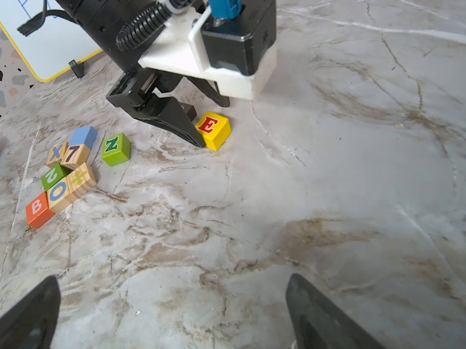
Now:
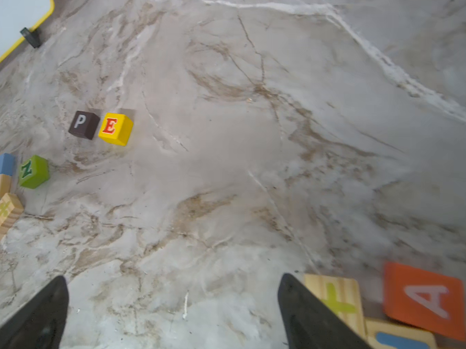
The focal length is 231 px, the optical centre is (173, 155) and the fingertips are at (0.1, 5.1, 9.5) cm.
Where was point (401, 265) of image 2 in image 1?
out of view
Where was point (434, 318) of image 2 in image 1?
out of view
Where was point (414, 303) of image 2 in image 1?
out of view
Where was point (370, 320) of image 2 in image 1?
out of view
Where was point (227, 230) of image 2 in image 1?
[363, 274]
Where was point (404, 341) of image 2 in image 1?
out of view
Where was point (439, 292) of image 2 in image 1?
out of view
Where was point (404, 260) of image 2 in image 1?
out of view
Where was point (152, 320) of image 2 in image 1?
out of view
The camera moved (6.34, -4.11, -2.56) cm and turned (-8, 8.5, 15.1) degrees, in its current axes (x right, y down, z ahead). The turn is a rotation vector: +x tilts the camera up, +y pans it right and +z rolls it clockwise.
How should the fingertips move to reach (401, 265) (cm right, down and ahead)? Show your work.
Same point in image 1: out of view, so can't triangulate
Estimated depth ≈ 14.0 cm
Right of the camera ≈ 13.9 cm
Down from the camera ≈ 6.2 cm
Offset = (right, down, depth) − fingertips = (13.9, 6.2, 14.0) − (0.1, 5.1, 9.5) = (13.8, 1.1, 4.5) cm
Between the fingers? no
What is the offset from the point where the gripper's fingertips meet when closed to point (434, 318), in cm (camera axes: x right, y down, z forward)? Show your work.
Same point in image 1: out of view, so can't triangulate
Estimated depth ≈ 12.7 cm
Right of the camera ≈ 14.4 cm
Down from the camera ≈ 8.4 cm
Offset = (right, down, depth) − fingertips = (14.4, 8.4, 12.7) − (0.1, 5.1, 9.5) = (14.3, 3.3, 3.2) cm
Between the fingers? no
